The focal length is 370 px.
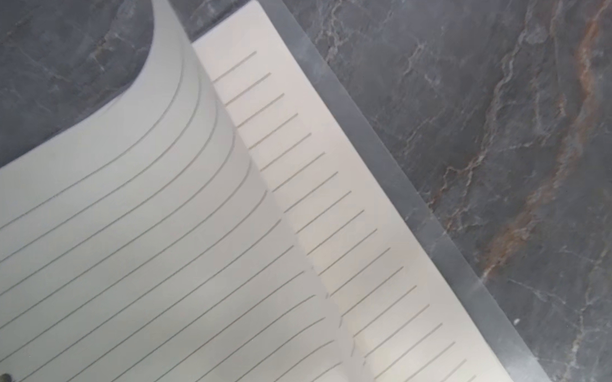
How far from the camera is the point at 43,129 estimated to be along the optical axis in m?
0.146

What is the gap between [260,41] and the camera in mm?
149

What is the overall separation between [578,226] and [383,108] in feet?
0.305

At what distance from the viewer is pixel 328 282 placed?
0.134 m

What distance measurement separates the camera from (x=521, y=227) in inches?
5.42

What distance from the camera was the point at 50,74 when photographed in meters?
0.148

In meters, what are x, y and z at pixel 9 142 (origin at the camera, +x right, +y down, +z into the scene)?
(-0.096, -0.013, 0.145)

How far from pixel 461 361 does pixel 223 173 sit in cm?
11.0

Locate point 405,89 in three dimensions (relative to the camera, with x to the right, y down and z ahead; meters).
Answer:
(0.040, -0.037, 0.147)

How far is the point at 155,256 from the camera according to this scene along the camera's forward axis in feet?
0.448

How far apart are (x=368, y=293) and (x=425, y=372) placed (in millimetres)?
36

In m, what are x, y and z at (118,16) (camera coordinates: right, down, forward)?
(-0.063, -0.055, 0.151)

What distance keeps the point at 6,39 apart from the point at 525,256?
19.9 centimetres

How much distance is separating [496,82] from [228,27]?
10.5 centimetres

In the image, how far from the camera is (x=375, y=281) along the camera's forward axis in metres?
0.134

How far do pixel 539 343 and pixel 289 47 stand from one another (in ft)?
0.479

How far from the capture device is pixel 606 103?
0.145 metres

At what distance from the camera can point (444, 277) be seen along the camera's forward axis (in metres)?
0.135
